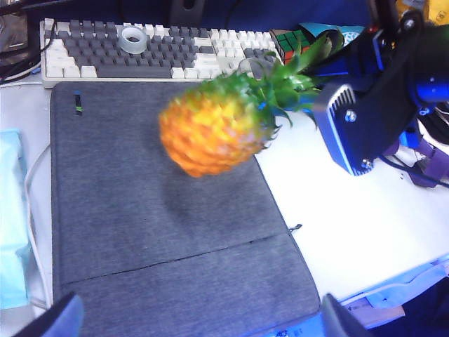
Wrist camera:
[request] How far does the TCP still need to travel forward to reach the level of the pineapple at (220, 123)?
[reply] Estimated 0.222 metres.
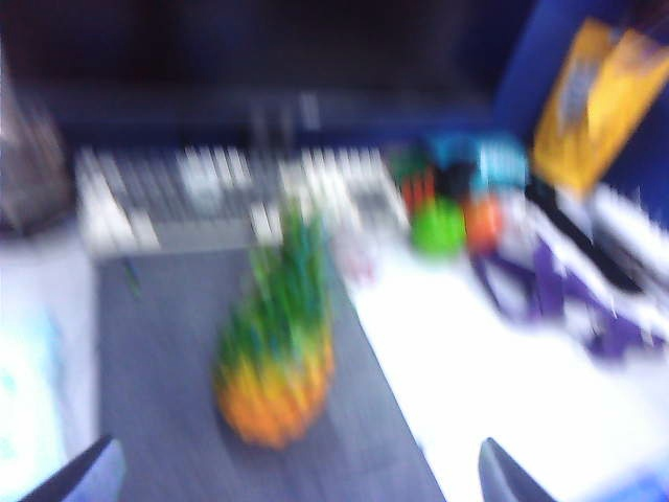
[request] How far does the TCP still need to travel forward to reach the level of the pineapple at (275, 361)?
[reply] Estimated 0.217 metres.
